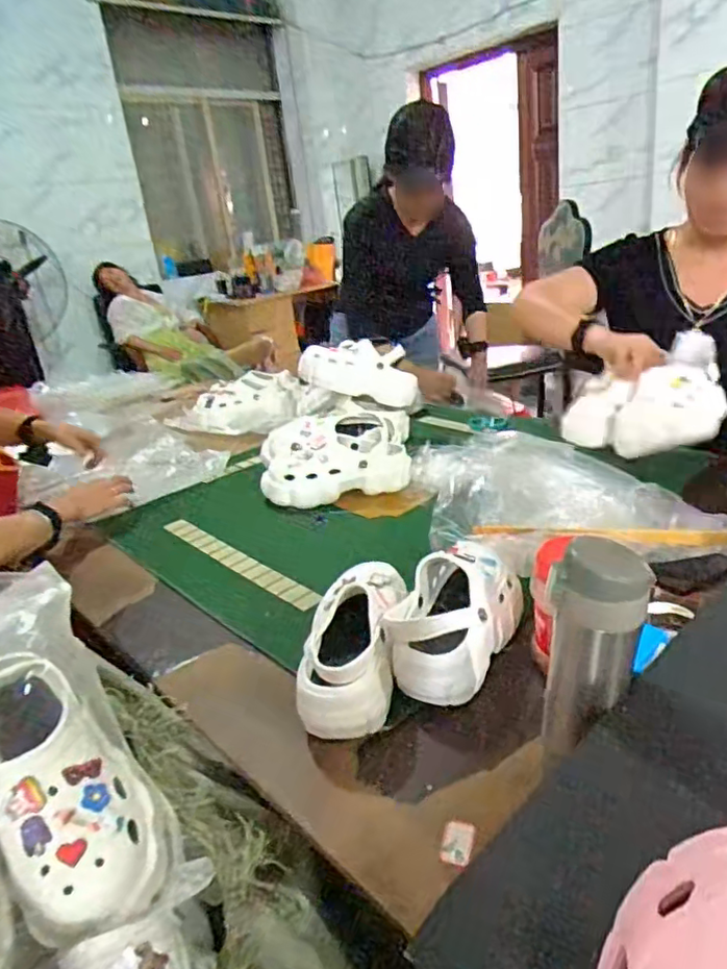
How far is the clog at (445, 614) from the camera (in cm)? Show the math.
Edge pixels: (494, 553), (405, 695)
Physical span ≈ 18.6 cm
Span in pixels = √((494 − 405)² + (695 − 553)²) = 168 px
Focal length ≈ 630 px
Distance from the camera = focal length × physical span / span in pixels = 630 × 18.6 / 168 = 69.8 cm
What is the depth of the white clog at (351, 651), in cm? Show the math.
Edge pixels: (362, 563), (335, 741)
Physical span ≈ 19.3 cm
Span in pixels = √((362 − 335)² + (741 − 563)²) = 180 px
Distance from the camera = focal length × physical span / span in pixels = 630 × 19.3 / 180 = 67.5 cm
